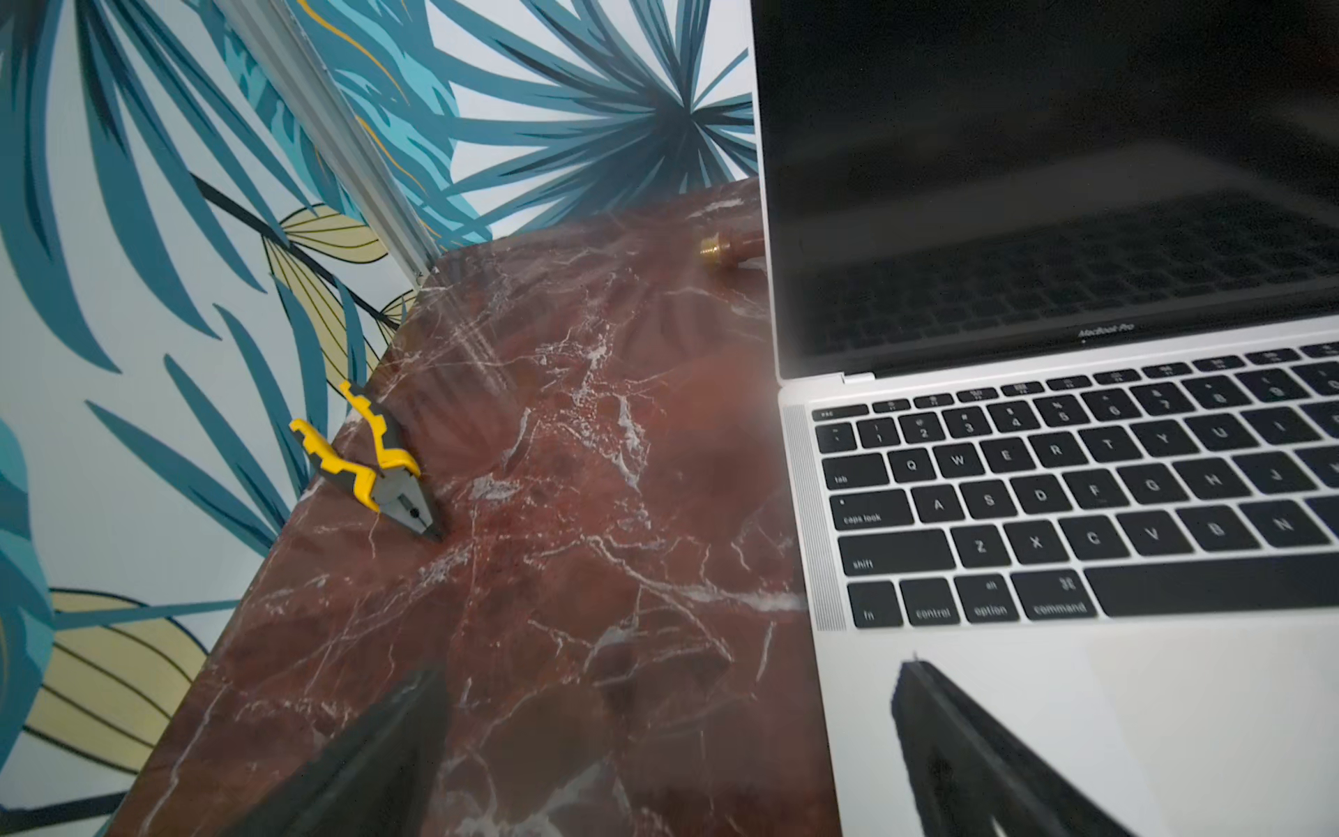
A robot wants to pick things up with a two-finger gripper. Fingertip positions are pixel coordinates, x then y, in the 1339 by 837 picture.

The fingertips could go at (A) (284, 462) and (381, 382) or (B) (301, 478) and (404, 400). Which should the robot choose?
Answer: B

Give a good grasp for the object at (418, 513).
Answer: [[329, 510], [423, 427]]

